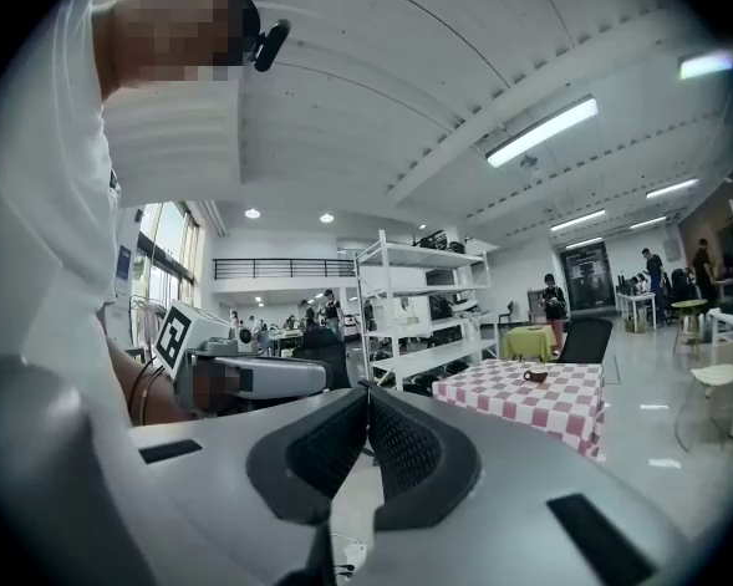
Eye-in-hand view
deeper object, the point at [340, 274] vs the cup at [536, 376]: The point at [340, 274]
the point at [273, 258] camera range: 7.1 m
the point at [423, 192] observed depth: 2.6 m
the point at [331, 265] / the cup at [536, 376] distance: 8.0 m
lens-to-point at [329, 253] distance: 8.2 m
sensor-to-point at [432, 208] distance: 3.0 m
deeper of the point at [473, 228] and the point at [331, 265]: The point at [331, 265]
